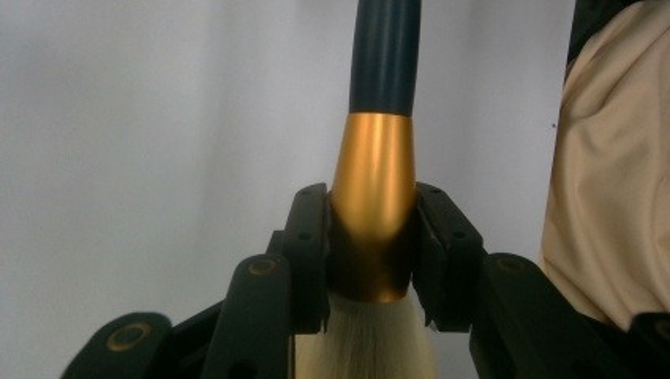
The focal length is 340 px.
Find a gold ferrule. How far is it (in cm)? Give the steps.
Pixel: (373, 193)
Endpoints: (368, 300), (376, 114)
Size in the image = sqrt((376 - 368)^2 + (300 - 114)^2) = 186 px
Real size: about 4.0 cm
Depth = focal length * real size / size in the image = 340 * 4.0 / 186 = 7.3 cm
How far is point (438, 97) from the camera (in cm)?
18.1
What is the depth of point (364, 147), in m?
0.073
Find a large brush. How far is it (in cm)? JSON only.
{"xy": [373, 345], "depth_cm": 7.3}
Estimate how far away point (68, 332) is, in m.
0.151
